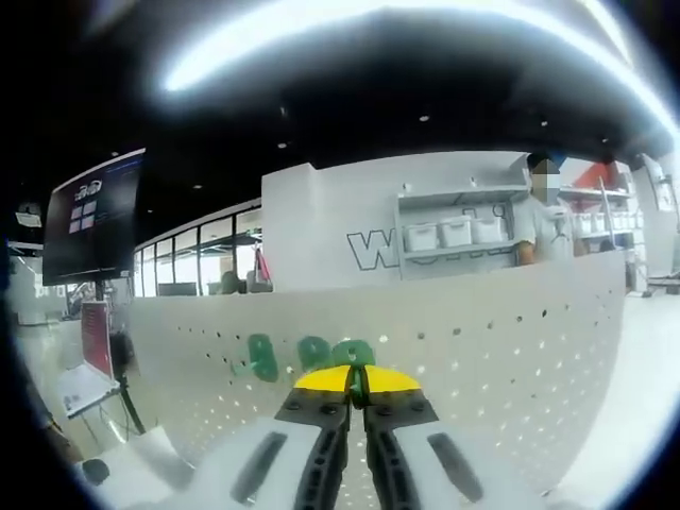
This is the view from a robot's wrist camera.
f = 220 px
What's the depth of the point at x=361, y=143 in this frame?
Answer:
approximately 248 cm
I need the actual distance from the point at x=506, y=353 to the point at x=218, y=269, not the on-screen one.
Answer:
approximately 452 cm
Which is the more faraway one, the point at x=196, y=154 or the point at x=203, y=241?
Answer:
the point at x=203, y=241
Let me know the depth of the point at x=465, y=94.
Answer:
approximately 158 cm
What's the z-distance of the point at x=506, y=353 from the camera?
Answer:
approximately 13 cm
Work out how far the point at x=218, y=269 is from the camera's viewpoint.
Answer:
approximately 375 cm
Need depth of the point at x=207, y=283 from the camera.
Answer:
approximately 373 cm
